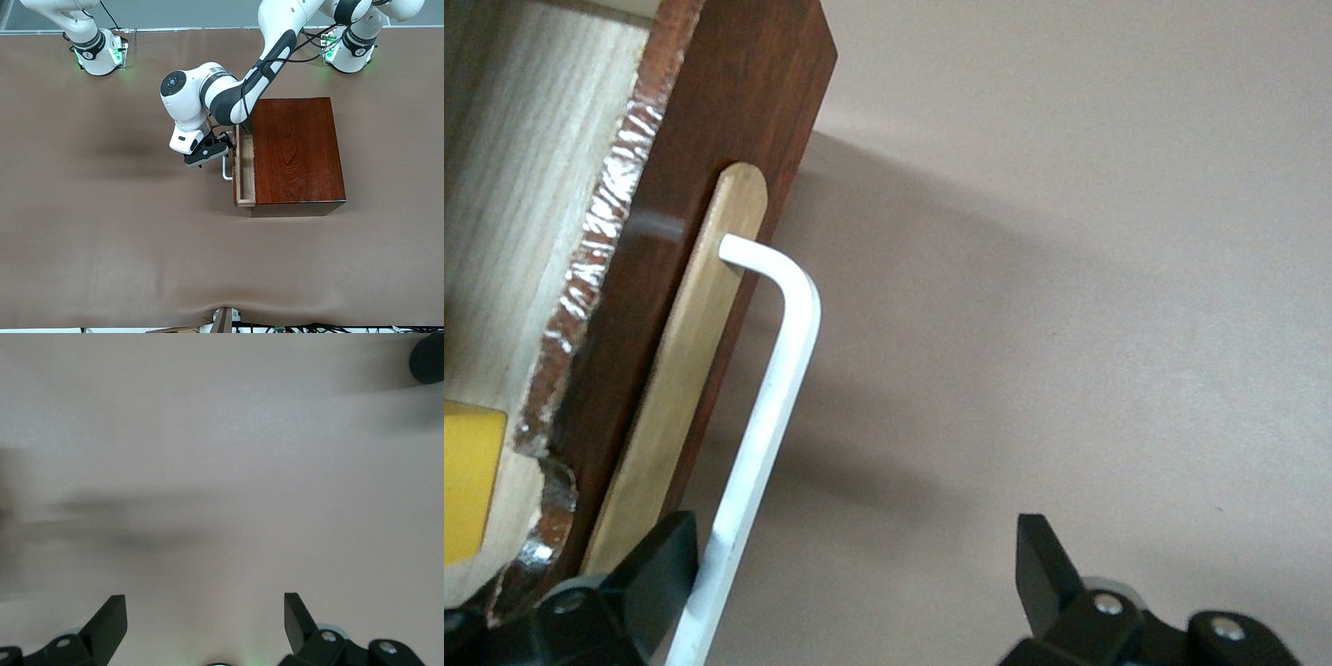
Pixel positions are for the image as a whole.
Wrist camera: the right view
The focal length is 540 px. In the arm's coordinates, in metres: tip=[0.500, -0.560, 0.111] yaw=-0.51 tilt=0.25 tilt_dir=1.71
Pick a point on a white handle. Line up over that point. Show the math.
White handle: at (772, 432)
Going straight down, the gripper lands at: (909, 481)
Error right in the picture ~ -0.016 m
Error up in the picture ~ 0.036 m
Picture right, in the arm's axes = (cos(yaw), sin(yaw)) = (cos(-0.51), sin(-0.51)) = (0.873, -0.488)
Picture up, in the arm's axes = (-sin(yaw), cos(yaw)) = (0.488, 0.873)
Move = error right * picture right + error up * picture up = -0.016 * (0.873, -0.488) + 0.036 * (0.488, 0.873) = (0.004, 0.039) m
New position = tip + move = (0.500, -0.560) + (0.004, 0.039) = (0.504, -0.521) m
Length of the move = sqrt(0.004**2 + 0.039**2) = 0.039 m
Lined up already (within 0.02 m)? 0.039 >= 0.02, so no
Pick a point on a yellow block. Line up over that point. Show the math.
Yellow block: at (471, 478)
Going straight down, the gripper lands at: (909, 481)
Error right in the picture ~ -0.156 m
Error up in the picture ~ 0.016 m
Picture right, in the arm's axes = (cos(yaw), sin(yaw)) = (cos(-0.51), sin(-0.51)) = (0.873, -0.488)
Picture up, in the arm's axes = (-sin(yaw), cos(yaw)) = (0.488, 0.873)
Move = error right * picture right + error up * picture up = -0.156 * (0.873, -0.488) + 0.016 * (0.488, 0.873) = (-0.128, 0.090) m
New position = tip + move = (0.500, -0.560) + (-0.128, 0.090) = (0.372, -0.470) m
Length of the move = sqrt((-0.128)**2 + 0.090**2) = 0.156 m
Lined up already (within 0.02 m)? 0.156 >= 0.02, so no
